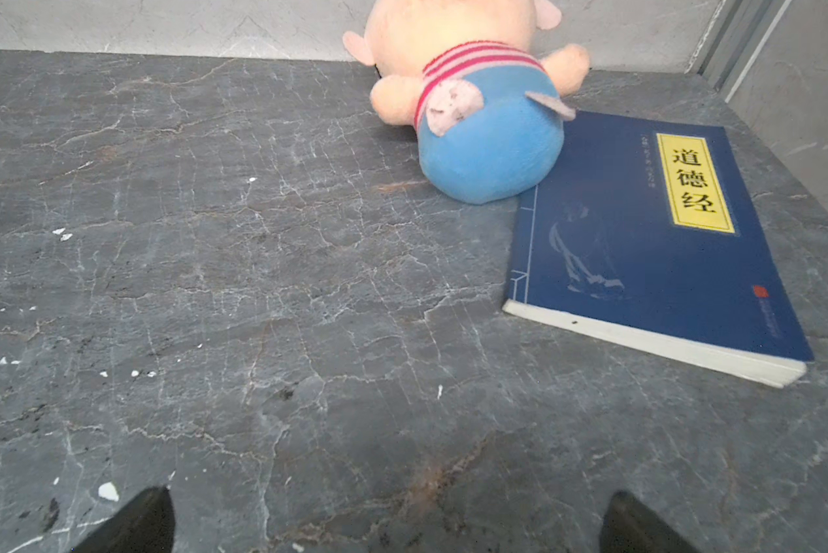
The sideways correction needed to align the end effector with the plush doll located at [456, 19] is 44 millimeters right.
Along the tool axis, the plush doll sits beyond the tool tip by 230 millimeters.
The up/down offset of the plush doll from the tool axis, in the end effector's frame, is 89 millimeters up.
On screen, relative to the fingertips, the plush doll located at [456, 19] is higher.
